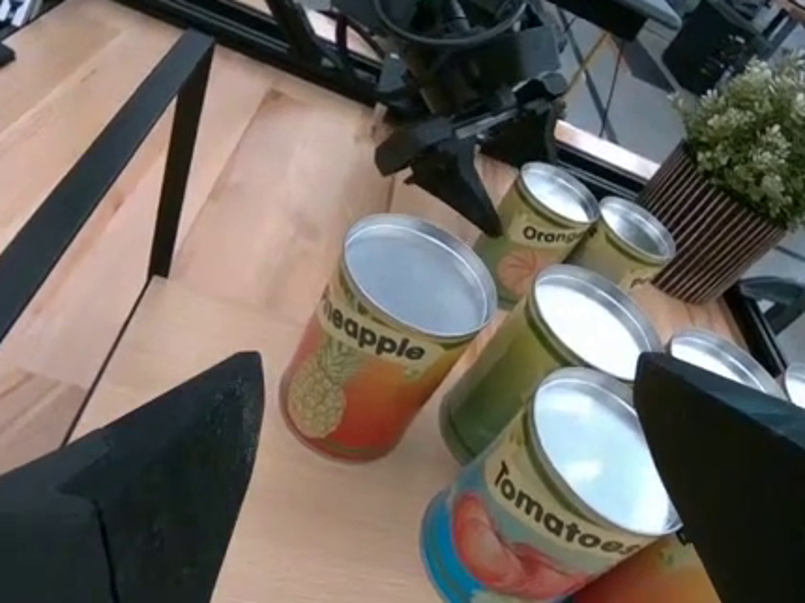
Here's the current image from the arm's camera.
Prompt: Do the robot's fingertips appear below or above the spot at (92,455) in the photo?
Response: above

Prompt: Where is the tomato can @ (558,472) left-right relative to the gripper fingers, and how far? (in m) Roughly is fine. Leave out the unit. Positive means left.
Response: -0.04

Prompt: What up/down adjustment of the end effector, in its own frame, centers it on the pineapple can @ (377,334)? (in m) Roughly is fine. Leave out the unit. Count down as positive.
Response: 0.05

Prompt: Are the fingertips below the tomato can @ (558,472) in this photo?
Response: no

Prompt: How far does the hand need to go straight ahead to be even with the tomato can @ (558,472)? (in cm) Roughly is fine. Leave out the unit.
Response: 7

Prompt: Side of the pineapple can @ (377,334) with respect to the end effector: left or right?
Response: left

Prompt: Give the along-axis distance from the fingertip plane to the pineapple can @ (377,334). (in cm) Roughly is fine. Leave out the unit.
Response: 12

